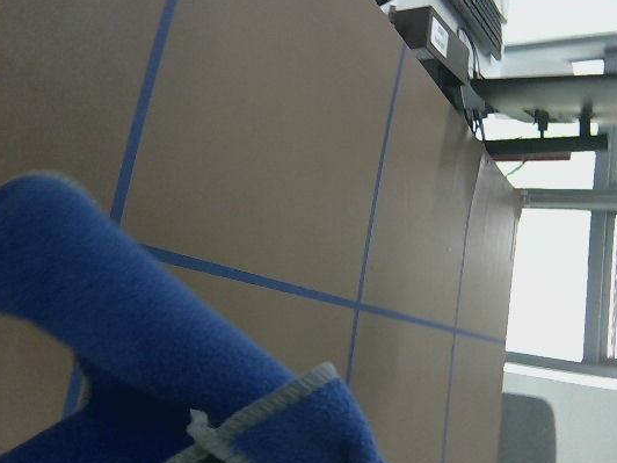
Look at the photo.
Prompt: Say how far the spot at pixel [304, 277] is from the spot at pixel [485, 2]. Measure in m. Number only.
Response: 1.063

Prompt: Any idea how far the spot at pixel [317, 266] is from the spot at pixel [339, 99], in m? Number only.
Response: 0.207

Prompt: What is the distance between the camera and the spot at pixel [339, 99], in m? Number only.
Response: 0.661

Prompt: Which is further into the scene, the spot at pixel [213, 281] or the spot at pixel [317, 266]?
Response: spot at pixel [317, 266]

Prompt: From the camera, how far is the spot at pixel [485, 2], in m? Number only.
Response: 1.344

Prompt: Which object has the greater depth, the spot at pixel [304, 277] or the spot at pixel [430, 421]?
Response: spot at pixel [430, 421]

